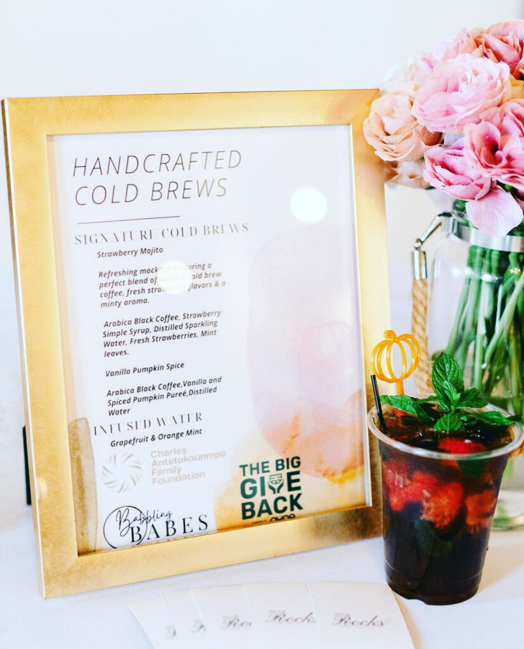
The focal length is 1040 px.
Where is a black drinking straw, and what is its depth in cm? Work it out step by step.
Position in the image: (377, 400)
Opposite edges: (372, 374), (384, 428)
Size in the image = sqrt((384 - 372)**2 + (428 - 374)**2) = 55 px
Actual size ~ 3.5 cm
Depth = focal length * actual size / size in the image = 1040 * 3.5 / 55 = 66.2 cm
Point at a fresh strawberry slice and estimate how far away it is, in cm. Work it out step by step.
Position in the image: (461, 446)
Opposite edges: (438, 443), (486, 449)
Size in the image = sqrt((486 - 438)**2 + (449 - 443)**2) = 48 px
Actual size ~ 2.9 cm
Depth = focal length * actual size / size in the image = 1040 * 2.9 / 48 = 62.8 cm
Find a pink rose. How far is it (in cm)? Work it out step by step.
Position in the image: (460, 92)
Opposite edges: (415, 116), (508, 68)
Size in the image = sqrt((508 - 415)**2 + (116 - 68)**2) = 105 px
Actual size ~ 6.4 cm
Depth = focal length * actual size / size in the image = 1040 * 6.4 / 105 = 63.4 cm
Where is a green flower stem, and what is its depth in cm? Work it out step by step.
Position in the image: (481, 322)
Opposite edges: (476, 387), (488, 251)
Size in the image = sqrt((488 - 476)**2 + (387 - 251)**2) = 137 px
Actual size ~ 9.6 cm
Depth = focal length * actual size / size in the image = 1040 * 9.6 / 137 = 72.9 cm
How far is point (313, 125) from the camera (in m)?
0.684
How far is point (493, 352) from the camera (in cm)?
72.0
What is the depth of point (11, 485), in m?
0.766
